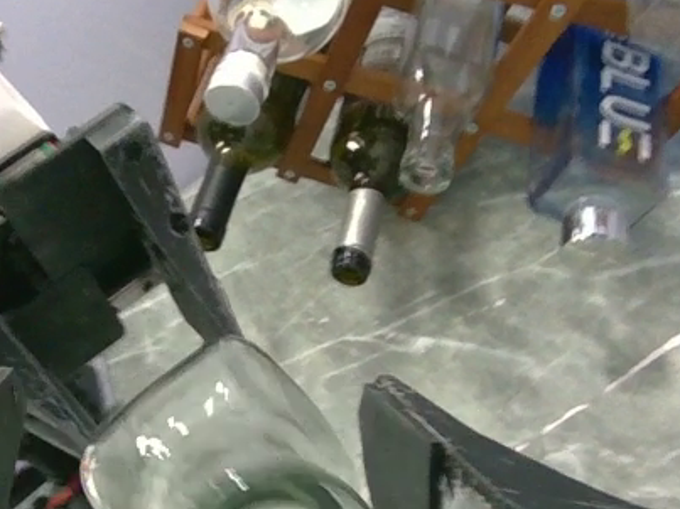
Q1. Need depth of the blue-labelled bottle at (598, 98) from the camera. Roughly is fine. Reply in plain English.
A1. I'd say 48 cm.

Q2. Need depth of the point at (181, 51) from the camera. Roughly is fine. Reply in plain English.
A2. I'd say 53 cm.

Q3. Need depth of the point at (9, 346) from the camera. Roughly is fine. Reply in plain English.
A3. I'd say 25 cm.

